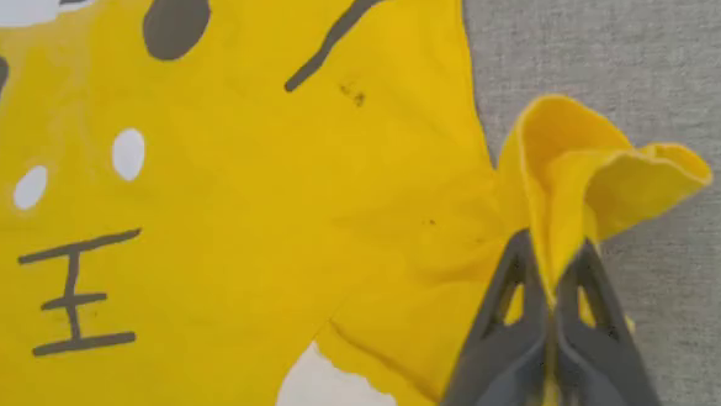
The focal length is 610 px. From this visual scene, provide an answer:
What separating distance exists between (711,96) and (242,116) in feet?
0.48

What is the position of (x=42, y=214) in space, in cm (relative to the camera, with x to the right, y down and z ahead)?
(-11.7, 0.4, 26.9)

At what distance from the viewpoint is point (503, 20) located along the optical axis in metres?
0.17

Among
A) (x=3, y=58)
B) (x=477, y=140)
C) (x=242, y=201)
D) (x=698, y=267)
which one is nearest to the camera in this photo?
(x=698, y=267)

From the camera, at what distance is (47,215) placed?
0.27 meters

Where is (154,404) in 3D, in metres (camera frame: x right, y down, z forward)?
(-0.064, 0.065, 0.222)

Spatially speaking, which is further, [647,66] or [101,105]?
[101,105]

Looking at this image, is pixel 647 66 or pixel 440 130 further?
pixel 440 130

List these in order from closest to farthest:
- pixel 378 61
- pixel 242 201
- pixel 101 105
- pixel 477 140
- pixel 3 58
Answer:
pixel 477 140 → pixel 378 61 → pixel 242 201 → pixel 101 105 → pixel 3 58

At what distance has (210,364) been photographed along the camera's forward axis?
0.21m

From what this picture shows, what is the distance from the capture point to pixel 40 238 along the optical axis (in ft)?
0.88

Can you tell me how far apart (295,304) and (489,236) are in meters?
0.07

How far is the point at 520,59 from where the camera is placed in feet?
0.54

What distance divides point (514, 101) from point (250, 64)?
9.4 cm

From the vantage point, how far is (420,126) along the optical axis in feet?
0.58

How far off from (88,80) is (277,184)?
10.4 cm

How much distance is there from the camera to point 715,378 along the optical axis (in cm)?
13.0

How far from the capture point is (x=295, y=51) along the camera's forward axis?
0.680ft

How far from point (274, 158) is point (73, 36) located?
119mm

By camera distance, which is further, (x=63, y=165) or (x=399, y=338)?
(x=63, y=165)

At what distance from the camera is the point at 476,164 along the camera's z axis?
16.6 centimetres

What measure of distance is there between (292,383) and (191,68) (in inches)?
4.48

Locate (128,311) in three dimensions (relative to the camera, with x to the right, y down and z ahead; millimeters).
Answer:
(-75, 37, 234)
